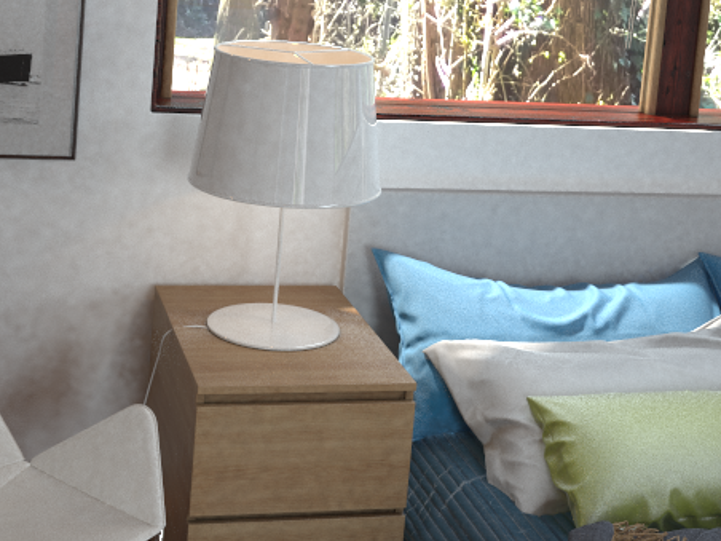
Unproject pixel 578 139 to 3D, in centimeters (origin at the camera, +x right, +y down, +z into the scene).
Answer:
(53, -32, 341)

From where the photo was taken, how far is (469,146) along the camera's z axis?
334 centimetres

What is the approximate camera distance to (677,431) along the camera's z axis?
277 cm

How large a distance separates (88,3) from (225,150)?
0.54 meters

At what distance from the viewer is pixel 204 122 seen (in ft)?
9.18

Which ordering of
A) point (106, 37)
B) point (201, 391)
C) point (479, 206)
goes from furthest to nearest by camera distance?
1. point (479, 206)
2. point (106, 37)
3. point (201, 391)

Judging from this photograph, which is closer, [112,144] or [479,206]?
[112,144]

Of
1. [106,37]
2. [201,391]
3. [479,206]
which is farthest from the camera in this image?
[479,206]

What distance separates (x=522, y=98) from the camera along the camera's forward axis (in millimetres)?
3493

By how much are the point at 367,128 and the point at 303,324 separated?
0.46 meters

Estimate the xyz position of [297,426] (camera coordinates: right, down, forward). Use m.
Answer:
(-0.12, 0.29, 2.72)

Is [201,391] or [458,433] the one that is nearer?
[201,391]

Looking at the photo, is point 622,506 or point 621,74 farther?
point 621,74

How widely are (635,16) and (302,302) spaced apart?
1.14 meters

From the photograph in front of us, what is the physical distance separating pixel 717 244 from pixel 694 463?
97 cm

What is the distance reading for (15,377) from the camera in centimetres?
320

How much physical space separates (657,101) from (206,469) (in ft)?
5.24

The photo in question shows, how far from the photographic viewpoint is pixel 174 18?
10.4 feet

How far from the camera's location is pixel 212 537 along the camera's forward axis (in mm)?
2738

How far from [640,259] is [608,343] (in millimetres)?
533

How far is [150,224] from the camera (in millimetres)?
3180

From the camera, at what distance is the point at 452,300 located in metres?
3.14

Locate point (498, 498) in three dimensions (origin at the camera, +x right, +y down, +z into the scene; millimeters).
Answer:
(265, 431, 2832)
